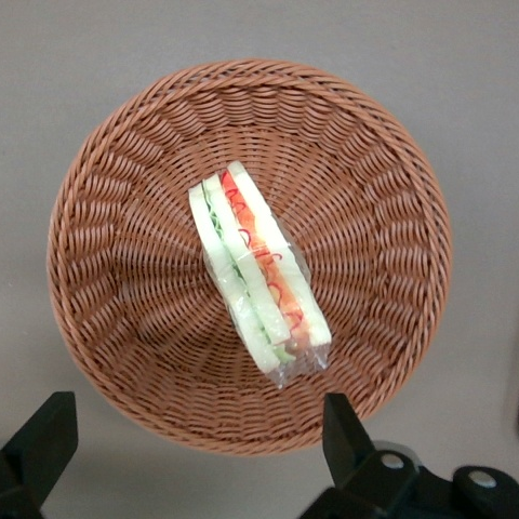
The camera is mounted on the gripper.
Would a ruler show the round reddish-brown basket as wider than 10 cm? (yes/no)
Yes.
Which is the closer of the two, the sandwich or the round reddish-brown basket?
The sandwich.
